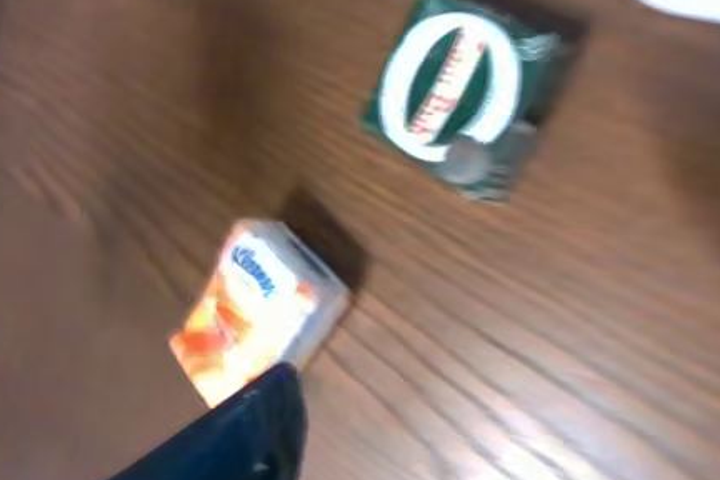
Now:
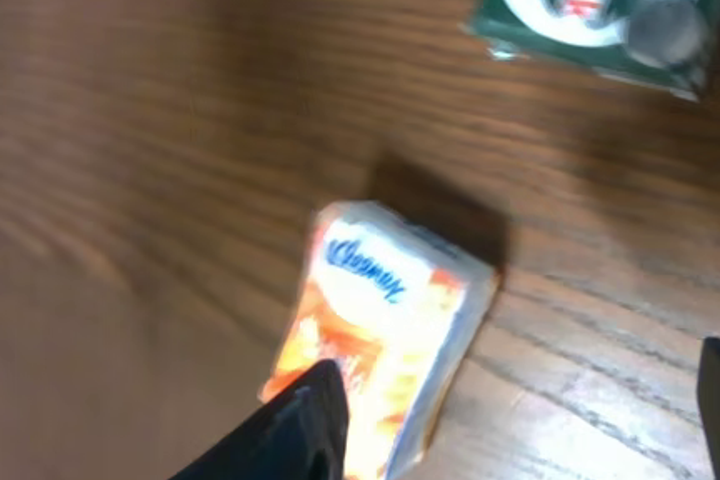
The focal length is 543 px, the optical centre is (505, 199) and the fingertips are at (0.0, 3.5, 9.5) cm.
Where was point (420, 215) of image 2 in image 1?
[312, 237]
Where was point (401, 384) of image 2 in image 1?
[261, 356]
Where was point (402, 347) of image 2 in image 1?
[267, 331]
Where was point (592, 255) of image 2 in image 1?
[415, 296]
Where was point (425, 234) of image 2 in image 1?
[308, 253]
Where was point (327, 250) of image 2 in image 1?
[233, 252]
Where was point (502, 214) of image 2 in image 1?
[365, 251]
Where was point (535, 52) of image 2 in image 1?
[396, 150]
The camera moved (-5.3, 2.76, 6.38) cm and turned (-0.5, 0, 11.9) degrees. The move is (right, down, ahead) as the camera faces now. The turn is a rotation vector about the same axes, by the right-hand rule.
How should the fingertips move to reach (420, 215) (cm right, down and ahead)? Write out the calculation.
Match in image 1: (312, 237)
Lens distortion: small
Without the rotation = (312, 237) rotated by (0.5, 0, -11.9) degrees = (324, 271)
Disparity in x = 324 − 420 = -96 px
Pixels from centre = 324 − 505 = -181 px
Depth = (focal length × move right − pixels from centre × move ahead) / disparity = (543 × (-5.3) − (-181) × 6.38) / (-96) = (-2877.9 − (-1154.78)) / (-96) = -1723.12 / (-96) = 17.9 cm
Right of the camera = (x − centre x) × depth / focal length = (420 − 505) × 17.9 / 543 = -2.8 cm
Down from the camera = (y − centre y) × depth / focal length = (215 − 199) × 17.9 / 543 = 0.5 cm
Offset = (right, down, depth) − fingertips = (-2.8, 0.5, 17.9) − (0.0, 3.5, 9.5) = (-2.8, -3.0, 8.4) cm
Would closing now pinch that exact spot? no
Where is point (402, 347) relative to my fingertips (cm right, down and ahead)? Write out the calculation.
Match in image 1: (267, 331)
Lens distortion: small
Without the rotation = (267, 331) rotated by (0.5, 0, -11.9) degrees = (299, 372)
Disparity in x = 299 − 402 = -103 px
Pixels from centre = 299 − 505 = -206 px
Depth = (focal length × move right − pixels from centre × move ahead) / disparity = (543 × (-5.3) − (-206) × 6.38) / (-103) = (-2877.9 − (-1314.28)) / (-103) = -1563.62 / (-103) = 15.2 cm
Right of the camera = (x − centre x) × depth / focal length = (402 − 505) × 15.2 / 543 = -2.9 cm
Down from the camera = (y − centre y) × depth / focal length = (347 − 199) × 15.2 / 543 = 4.1 cm
Offset = (right, down, depth) − fingertips = (-2.9, 4.1, 15.2) − (0.0, 3.5, 9.5) = (-2.9, 0.6, 5.7) cm
Would closing now pinch that exact spot? no
